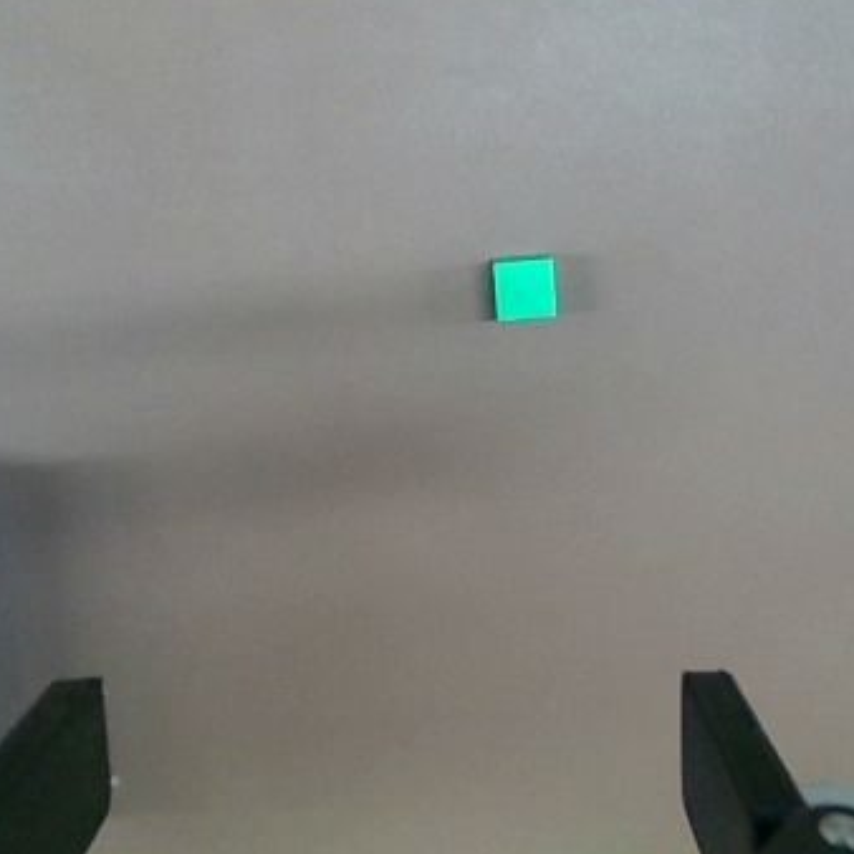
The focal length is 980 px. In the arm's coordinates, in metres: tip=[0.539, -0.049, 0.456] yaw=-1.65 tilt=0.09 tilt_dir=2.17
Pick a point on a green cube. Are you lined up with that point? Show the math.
Green cube: at (524, 281)
Going straight down, the gripper lands at: (486, 305)
Offset right in the image ≈ 0.025 m
Offset up in the image ≈ 0.018 m
Image right, in the arm's axes = (cos(yaw), sin(yaw)) = (cos(-1.65), sin(-1.65)) = (-0.079, -0.997)
Image up, in the arm's axes = (-sin(yaw), cos(yaw)) = (0.997, -0.079)
Move = offset right · image right + offset up · image up = 0.025 · (-0.079, -0.997) + 0.018 · (0.997, -0.079) = (0.016, -0.026) m
Goal = tip + move = (0.539, -0.049) + (0.016, -0.026) = (0.555, -0.075) m
Length of the move = √(0.016² + (-0.026)²) = 0.031 m
Lined up (within 0.02 m)? 0.031 ≥ 0.02, so no
